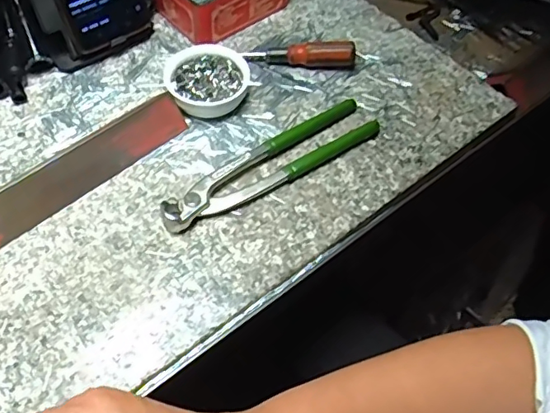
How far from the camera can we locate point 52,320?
37.0 centimetres

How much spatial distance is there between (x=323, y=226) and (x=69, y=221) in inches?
7.71

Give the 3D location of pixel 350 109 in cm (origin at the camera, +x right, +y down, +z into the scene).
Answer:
(6.6, -8.6, 50.1)

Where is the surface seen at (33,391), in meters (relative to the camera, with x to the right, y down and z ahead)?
(-0.155, 0.118, 0.343)

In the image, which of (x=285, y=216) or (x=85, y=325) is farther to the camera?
(x=285, y=216)

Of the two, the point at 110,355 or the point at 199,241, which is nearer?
the point at 110,355

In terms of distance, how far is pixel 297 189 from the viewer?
0.449 meters

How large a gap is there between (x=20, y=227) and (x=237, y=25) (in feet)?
0.959

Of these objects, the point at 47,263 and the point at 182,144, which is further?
the point at 182,144

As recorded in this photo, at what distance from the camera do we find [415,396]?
292 mm

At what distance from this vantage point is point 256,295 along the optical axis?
39.3cm

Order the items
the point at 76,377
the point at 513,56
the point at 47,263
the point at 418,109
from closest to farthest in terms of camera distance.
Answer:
the point at 76,377 → the point at 47,263 → the point at 418,109 → the point at 513,56

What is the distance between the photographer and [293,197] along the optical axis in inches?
17.53

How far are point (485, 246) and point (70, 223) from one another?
2.454 ft

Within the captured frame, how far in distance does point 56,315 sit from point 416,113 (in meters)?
0.347

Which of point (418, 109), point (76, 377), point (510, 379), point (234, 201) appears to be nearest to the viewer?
point (510, 379)

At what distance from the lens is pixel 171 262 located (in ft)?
1.319

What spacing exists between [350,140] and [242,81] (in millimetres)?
109

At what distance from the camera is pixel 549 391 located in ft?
0.999

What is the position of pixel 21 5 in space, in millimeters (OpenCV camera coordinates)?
(-235, -185, 497)

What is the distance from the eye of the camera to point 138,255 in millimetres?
404

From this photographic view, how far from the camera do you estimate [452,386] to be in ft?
0.970

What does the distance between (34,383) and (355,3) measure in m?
0.480
